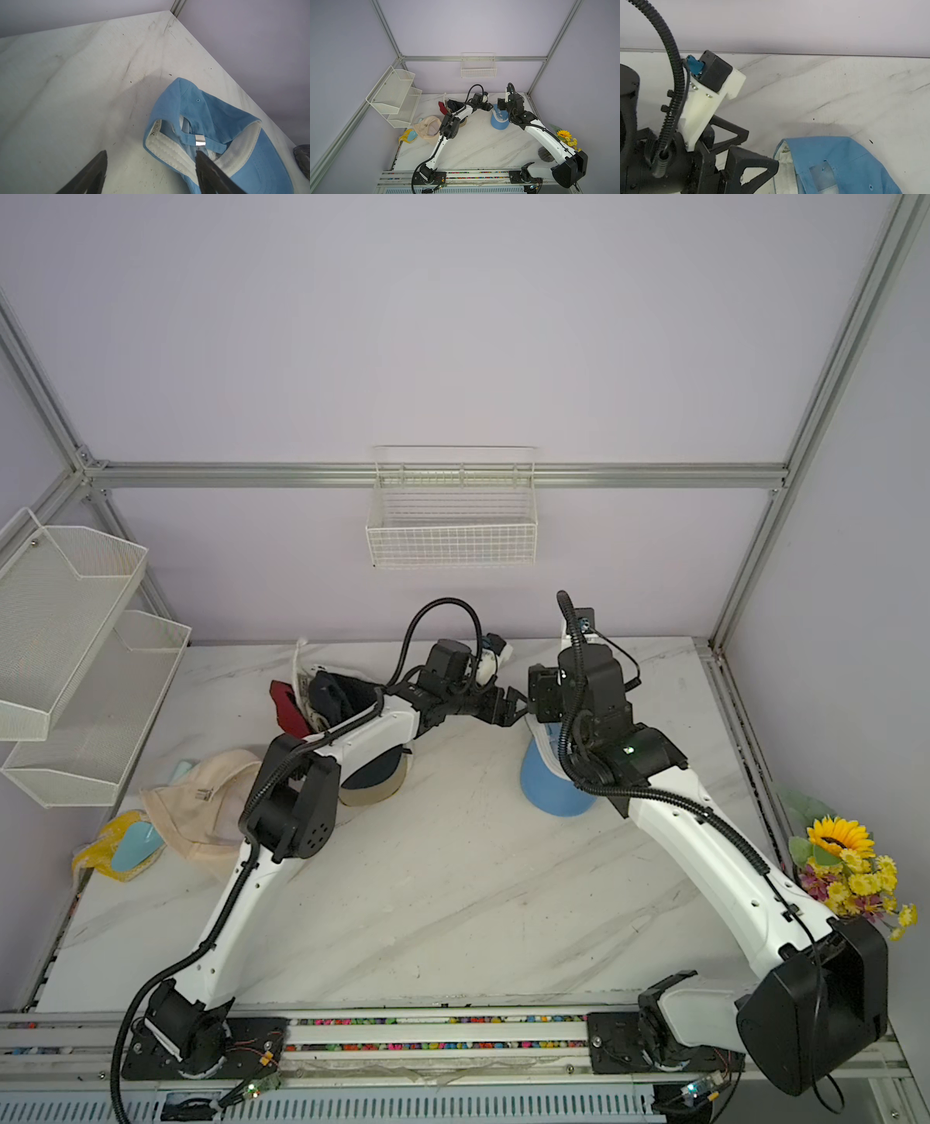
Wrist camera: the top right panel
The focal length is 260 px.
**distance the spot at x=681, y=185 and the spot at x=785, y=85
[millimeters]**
274 millimeters

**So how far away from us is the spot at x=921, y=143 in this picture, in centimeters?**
42.2 centimeters

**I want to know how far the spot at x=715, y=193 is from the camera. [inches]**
10.7 inches

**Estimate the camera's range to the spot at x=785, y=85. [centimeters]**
49.7 centimeters

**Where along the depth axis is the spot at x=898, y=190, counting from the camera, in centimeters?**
36.6 centimeters

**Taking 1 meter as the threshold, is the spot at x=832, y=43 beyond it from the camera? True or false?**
False

